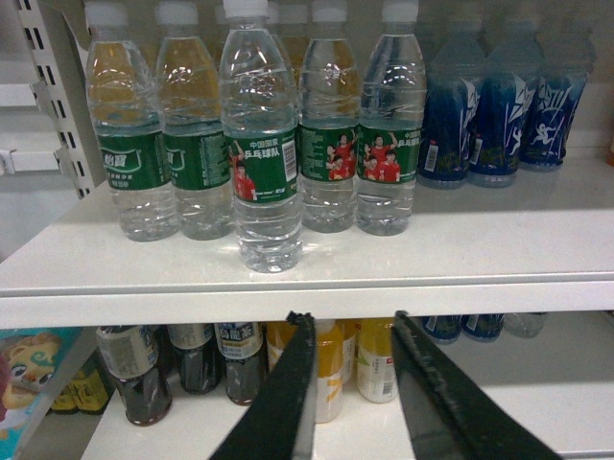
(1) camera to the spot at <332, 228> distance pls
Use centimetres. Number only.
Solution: 42.7
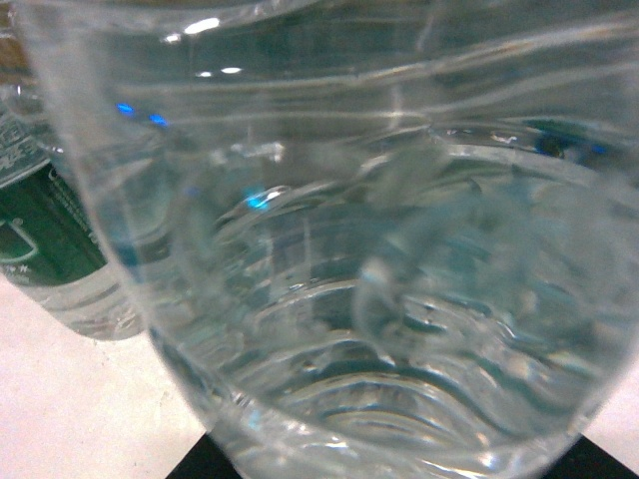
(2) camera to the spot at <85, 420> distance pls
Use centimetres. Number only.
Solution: 20.3
